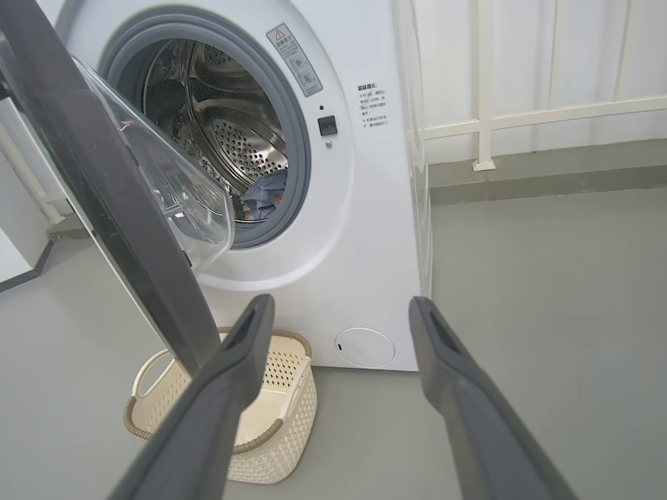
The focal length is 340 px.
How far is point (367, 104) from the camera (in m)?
0.370
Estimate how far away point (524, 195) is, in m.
1.060
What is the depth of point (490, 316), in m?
0.665
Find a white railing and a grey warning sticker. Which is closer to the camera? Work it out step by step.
White railing: at (581, 111), depth ≈ 99.9 cm
Grey warning sticker: at (295, 58), depth ≈ 37.5 cm
Compare the depths: 37.5 < 99.9
Closer to the camera: grey warning sticker
